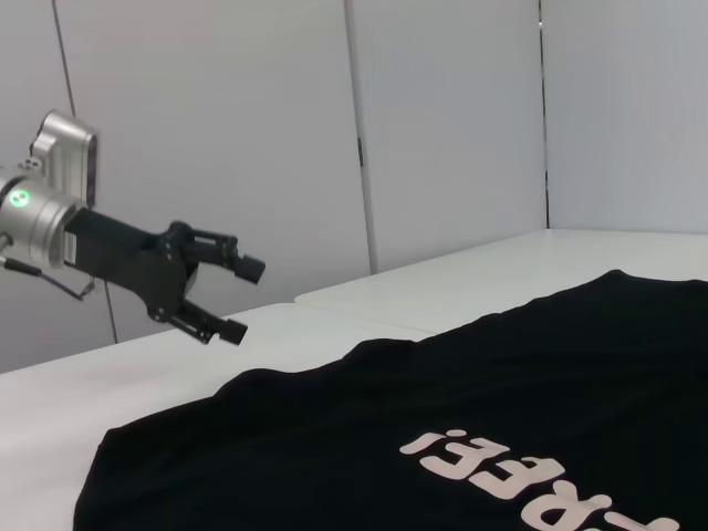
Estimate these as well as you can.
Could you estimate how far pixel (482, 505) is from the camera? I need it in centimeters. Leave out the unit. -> 36.8
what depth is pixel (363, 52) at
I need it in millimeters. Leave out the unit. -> 994
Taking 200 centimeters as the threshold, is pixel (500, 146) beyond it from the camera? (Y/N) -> N
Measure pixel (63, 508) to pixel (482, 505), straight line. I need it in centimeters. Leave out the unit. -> 25.5
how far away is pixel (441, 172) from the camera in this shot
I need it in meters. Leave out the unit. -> 1.113
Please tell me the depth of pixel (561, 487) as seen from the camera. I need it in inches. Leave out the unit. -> 14.8
